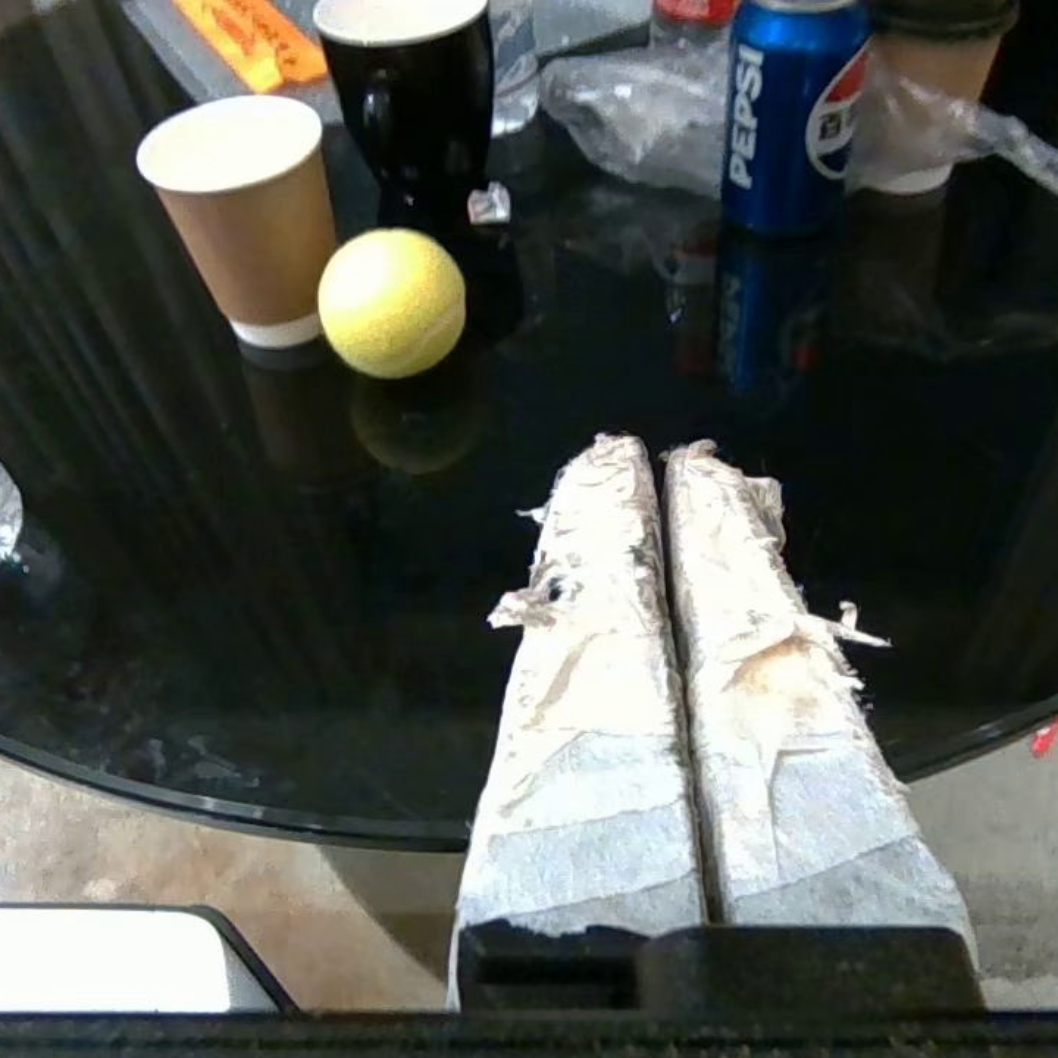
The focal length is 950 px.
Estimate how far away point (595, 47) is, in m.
0.664
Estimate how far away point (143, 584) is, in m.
0.381
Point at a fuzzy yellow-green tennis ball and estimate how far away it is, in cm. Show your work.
Pixel: (390, 296)
Edge pixels: (391, 229), (391, 378)
Apparent span = 378 - 229 = 149 px
True span: about 6.5 cm
Depth = focal length * true span / apparent span = 950 * 6.5 / 149 = 41.4 cm
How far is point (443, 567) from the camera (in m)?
0.378
